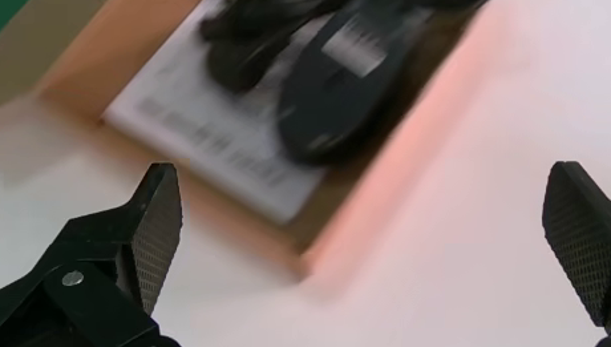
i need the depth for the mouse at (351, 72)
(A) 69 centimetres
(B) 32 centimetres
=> (B) 32 centimetres
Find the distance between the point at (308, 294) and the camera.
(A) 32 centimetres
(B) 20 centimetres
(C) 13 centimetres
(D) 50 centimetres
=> (A) 32 centimetres
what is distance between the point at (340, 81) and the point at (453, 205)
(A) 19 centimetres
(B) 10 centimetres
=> (B) 10 centimetres
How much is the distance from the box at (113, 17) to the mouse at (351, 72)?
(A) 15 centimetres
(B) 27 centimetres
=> (A) 15 centimetres
